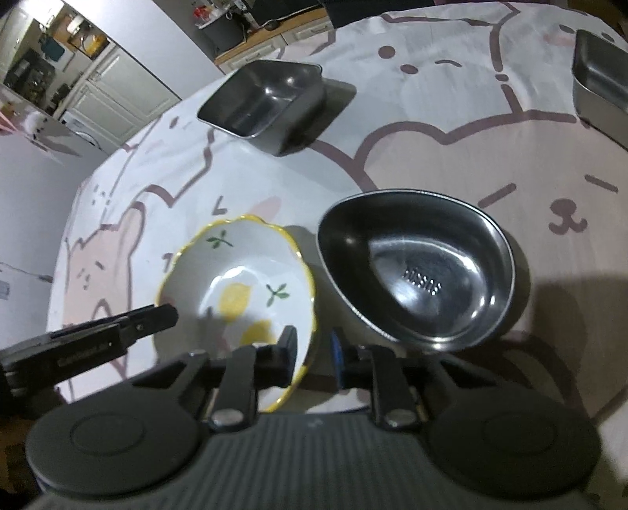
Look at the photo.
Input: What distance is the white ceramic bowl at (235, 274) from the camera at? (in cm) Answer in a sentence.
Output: In this image, the depth of the white ceramic bowl at (235, 274) is roughly 22.3 cm.
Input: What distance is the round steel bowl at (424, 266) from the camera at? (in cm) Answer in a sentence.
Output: In this image, the depth of the round steel bowl at (424, 266) is roughly 18.4 cm.
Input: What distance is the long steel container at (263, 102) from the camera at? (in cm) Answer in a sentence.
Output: In this image, the depth of the long steel container at (263, 102) is roughly 31.9 cm.
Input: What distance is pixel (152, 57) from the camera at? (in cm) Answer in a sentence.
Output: In this image, the depth of pixel (152, 57) is roughly 143.5 cm.
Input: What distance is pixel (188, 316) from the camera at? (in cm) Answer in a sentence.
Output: In this image, the depth of pixel (188, 316) is roughly 22.1 cm.
